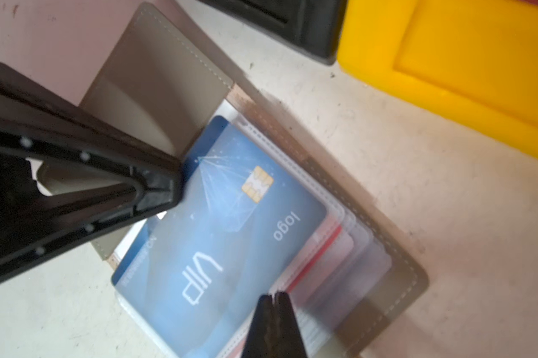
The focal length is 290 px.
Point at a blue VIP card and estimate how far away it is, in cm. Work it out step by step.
Location: (207, 257)
Opposite edges: (147, 323), (274, 162)
Apparent size = √((274 - 147)² + (323 - 162)²) = 205 px
True size ≈ 8.5 cm
Depth = focal length × true size / apparent size = 290 × 8.5 / 205 = 12.0 cm
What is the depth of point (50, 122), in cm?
9.3
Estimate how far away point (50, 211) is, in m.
0.108
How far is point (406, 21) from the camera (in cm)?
6.4
